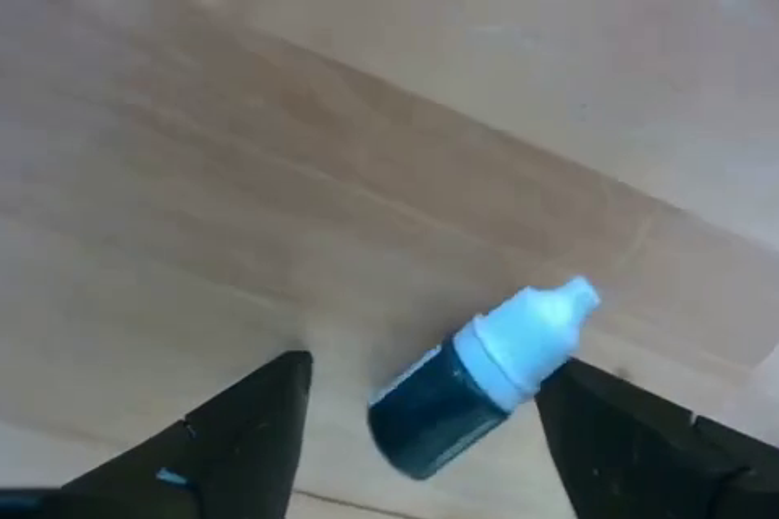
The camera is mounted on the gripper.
> Current distance from fingertips to the white cap at pixel (516, 343) in m? A rough figure will do. Use a full sentence.
The white cap at pixel (516, 343) sits 0.02 m from the gripper's fingertips.
> how should u move the fingers to reach the stray bottle at pixel (479, 373) (side, height, depth)
Use m. A rough figure will do. Use a full sentence.
The fingertips will meet the stray bottle at pixel (479, 373) after a gripper-frame move of 0.01 m right, 0.01 m up and 0.01 m back.
